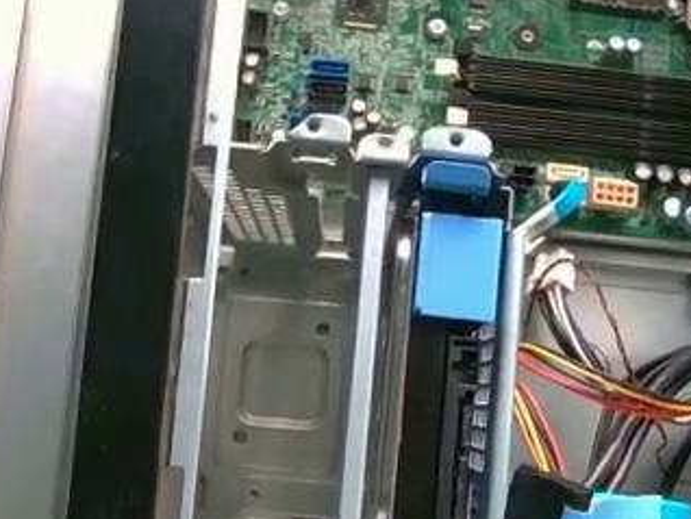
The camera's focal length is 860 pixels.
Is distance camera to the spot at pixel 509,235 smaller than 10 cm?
No

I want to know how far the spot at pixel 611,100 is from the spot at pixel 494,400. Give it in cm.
~19.4 cm

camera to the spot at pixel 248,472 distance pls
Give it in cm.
~36.0 cm

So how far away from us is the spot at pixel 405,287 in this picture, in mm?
~225 mm

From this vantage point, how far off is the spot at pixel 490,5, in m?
~0.380 m

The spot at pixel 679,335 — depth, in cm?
~37.1 cm

